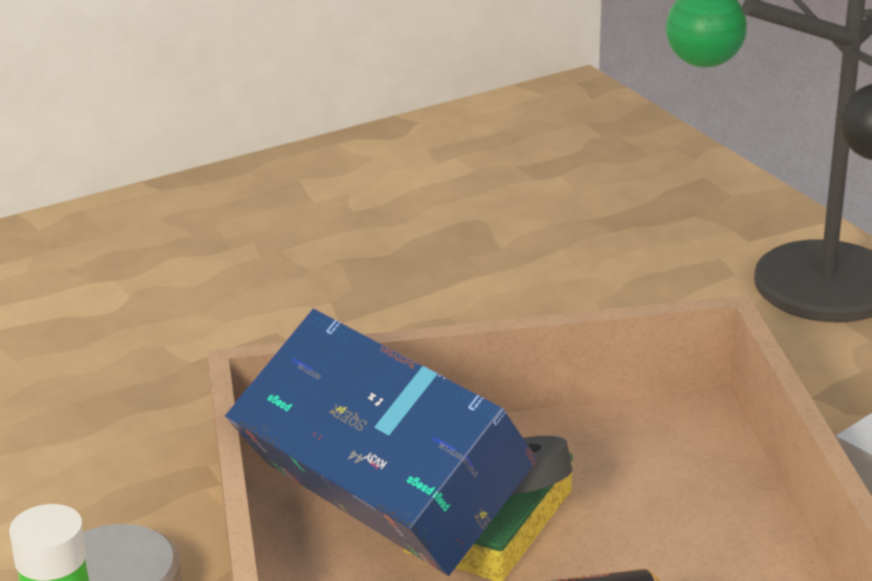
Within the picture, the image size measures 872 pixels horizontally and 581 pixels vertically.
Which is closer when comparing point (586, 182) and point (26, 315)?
point (26, 315)

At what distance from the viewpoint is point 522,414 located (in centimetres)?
137.4

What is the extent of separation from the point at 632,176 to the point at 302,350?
1.861 feet

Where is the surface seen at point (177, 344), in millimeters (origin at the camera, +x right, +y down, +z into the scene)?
(-205, 43, 1471)

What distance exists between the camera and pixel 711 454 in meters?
1.327

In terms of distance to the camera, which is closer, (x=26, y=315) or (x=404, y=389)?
(x=404, y=389)

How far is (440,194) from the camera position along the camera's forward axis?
168.3cm

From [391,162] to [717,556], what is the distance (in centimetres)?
63.5

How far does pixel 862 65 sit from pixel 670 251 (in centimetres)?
210.6

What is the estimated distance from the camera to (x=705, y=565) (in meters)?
1.221

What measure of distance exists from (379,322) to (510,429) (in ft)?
1.171

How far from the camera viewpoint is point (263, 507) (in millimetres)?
1282

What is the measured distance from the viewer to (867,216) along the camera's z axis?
3.040 metres

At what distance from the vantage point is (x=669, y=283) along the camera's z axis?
60.64 inches

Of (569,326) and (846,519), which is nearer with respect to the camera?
(846,519)

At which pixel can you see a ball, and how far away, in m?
[706,31], 1.508 m

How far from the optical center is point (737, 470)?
131.0 cm

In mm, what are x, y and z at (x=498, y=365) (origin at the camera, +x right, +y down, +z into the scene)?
(45, 55, 1354)
